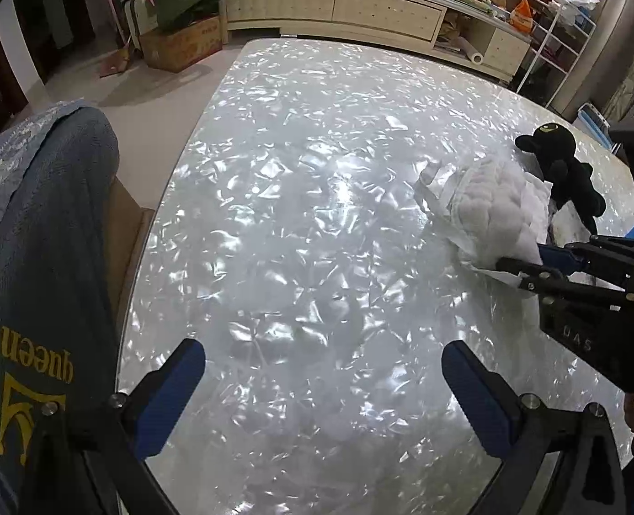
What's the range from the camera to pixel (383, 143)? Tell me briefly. Pixel (383, 143) sits 0.224 m from the camera.
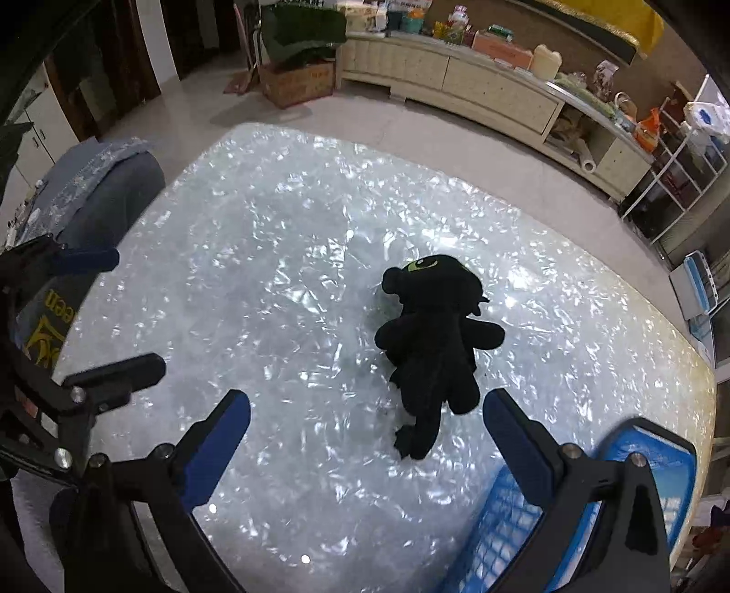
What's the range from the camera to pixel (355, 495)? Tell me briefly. Pixel (355, 495) sits 0.167 m from the camera.
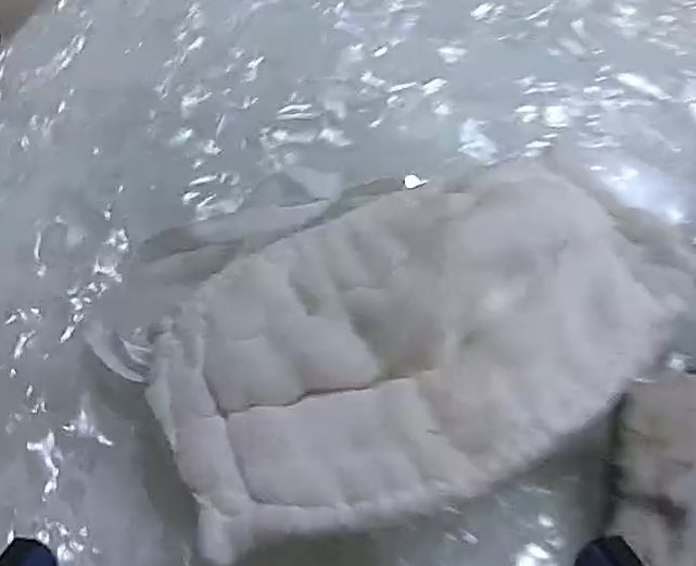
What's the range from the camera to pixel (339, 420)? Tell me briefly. Pixel (339, 420) sits 0.165 m from the camera.
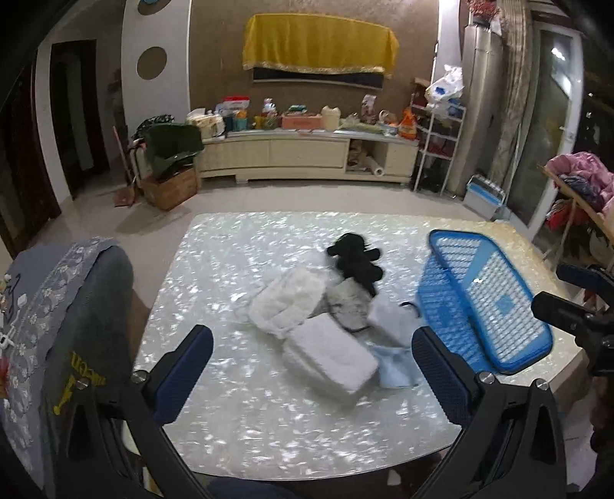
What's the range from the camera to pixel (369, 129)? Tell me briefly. Pixel (369, 129) sits 1.515 m from the camera.
